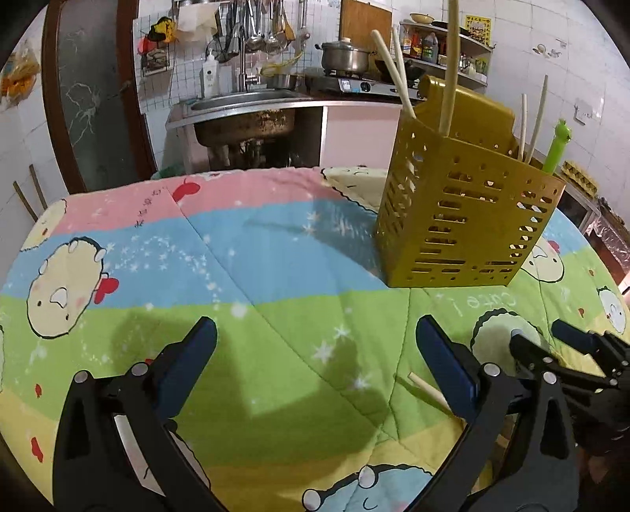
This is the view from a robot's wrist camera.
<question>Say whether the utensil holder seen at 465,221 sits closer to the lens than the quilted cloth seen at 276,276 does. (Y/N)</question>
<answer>Y</answer>
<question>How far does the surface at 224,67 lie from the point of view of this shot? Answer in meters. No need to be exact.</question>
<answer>0.97 m</answer>
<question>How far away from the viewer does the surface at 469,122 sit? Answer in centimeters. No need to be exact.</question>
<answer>16 cm</answer>
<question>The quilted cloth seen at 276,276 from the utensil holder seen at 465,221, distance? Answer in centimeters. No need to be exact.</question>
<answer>15 cm</answer>
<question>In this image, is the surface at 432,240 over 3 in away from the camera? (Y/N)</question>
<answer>Y</answer>
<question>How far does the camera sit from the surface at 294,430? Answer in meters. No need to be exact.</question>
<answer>0.11 m</answer>
